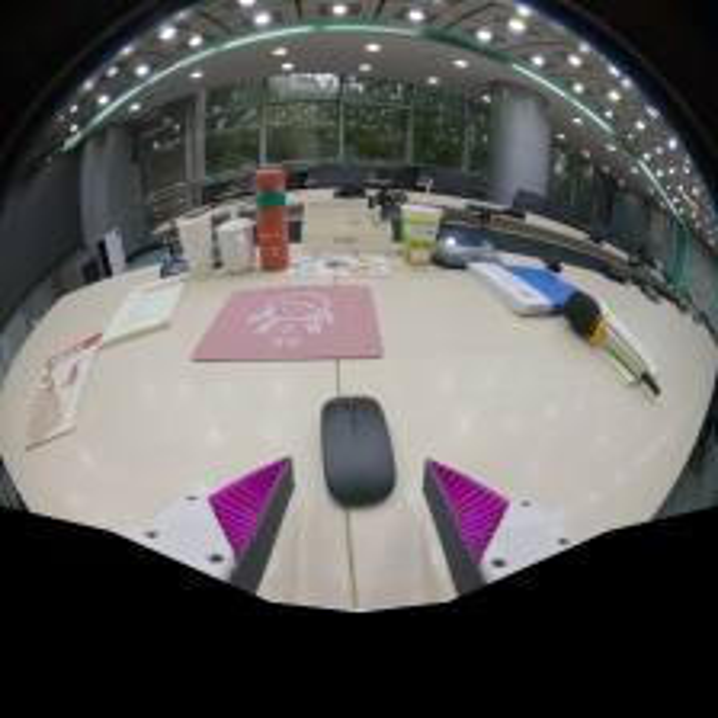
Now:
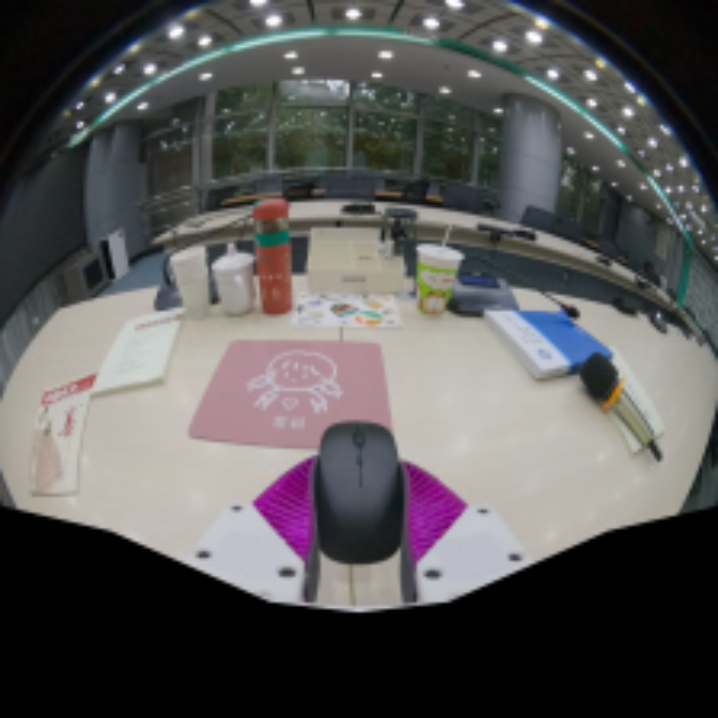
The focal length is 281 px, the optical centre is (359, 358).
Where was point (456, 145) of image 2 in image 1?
[447, 135]
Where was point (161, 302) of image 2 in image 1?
[166, 271]
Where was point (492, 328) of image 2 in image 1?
[475, 277]
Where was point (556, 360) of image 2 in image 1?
[537, 299]
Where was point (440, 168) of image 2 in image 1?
[432, 158]
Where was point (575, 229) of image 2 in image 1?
[567, 213]
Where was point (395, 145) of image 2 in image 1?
[386, 137]
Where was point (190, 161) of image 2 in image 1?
[184, 159]
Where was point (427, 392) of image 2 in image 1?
[414, 319]
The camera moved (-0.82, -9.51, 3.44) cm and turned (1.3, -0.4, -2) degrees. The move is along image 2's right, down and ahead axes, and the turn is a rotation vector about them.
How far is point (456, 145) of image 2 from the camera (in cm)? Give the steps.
Match in image 1: (447, 135)
Lens distortion: too large to triangulate
Depth ≈ 396.2 cm
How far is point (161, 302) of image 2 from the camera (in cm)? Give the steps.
Match in image 1: (166, 271)
Lens distortion: too large to triangulate
Depth ≈ 54.3 cm
